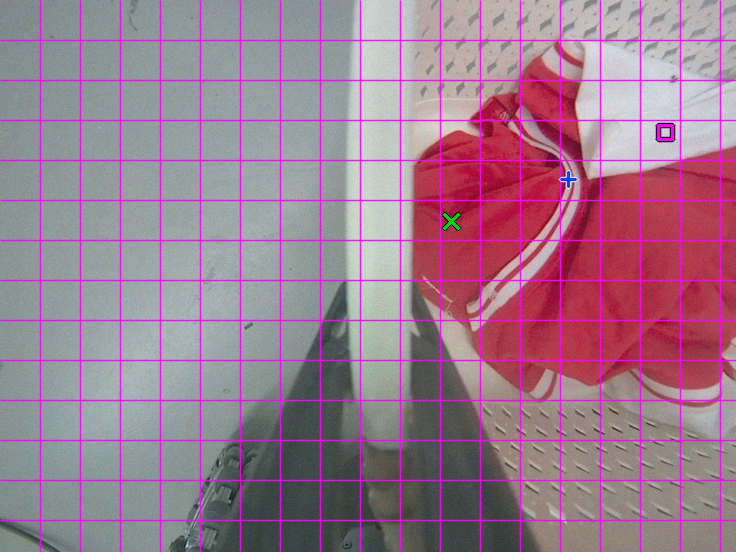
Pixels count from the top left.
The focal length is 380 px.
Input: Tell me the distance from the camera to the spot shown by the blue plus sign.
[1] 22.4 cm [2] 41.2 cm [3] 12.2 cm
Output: 1
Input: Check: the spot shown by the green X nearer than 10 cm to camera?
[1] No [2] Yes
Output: 1
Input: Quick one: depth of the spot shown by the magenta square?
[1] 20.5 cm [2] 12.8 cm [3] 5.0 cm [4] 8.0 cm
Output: 1
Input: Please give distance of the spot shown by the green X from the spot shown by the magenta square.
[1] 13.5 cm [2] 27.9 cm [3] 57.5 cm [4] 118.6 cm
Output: 1
